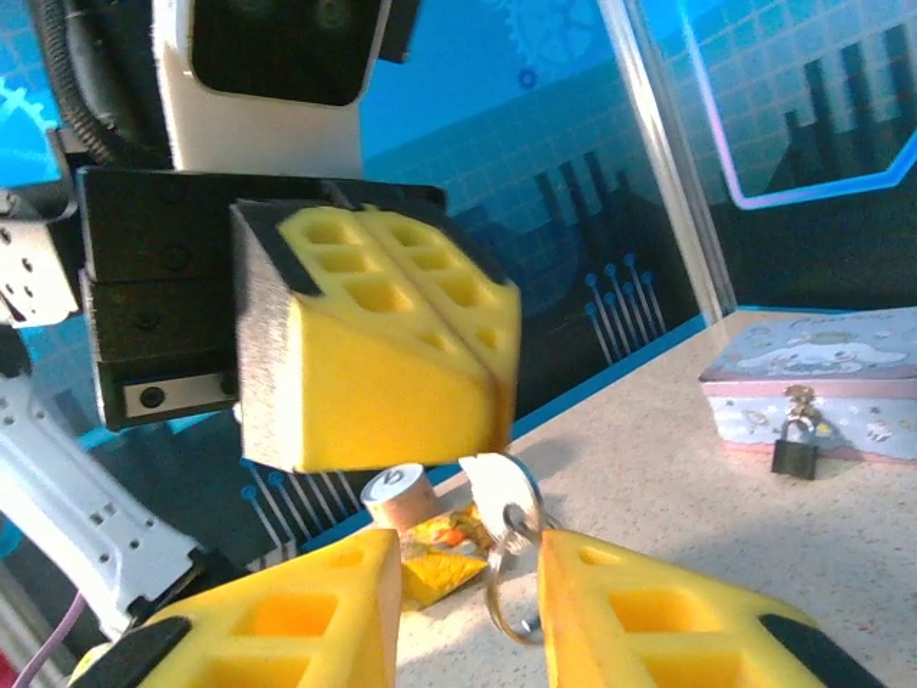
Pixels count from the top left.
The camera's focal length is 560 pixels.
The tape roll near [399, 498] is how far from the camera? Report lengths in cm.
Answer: The depth is 58.9cm.
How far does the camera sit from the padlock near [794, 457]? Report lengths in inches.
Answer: I'd say 17.7in.
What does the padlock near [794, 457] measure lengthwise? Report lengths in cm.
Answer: Somewhere around 4.9cm.
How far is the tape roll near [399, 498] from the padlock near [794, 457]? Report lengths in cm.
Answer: 36.9cm or so.
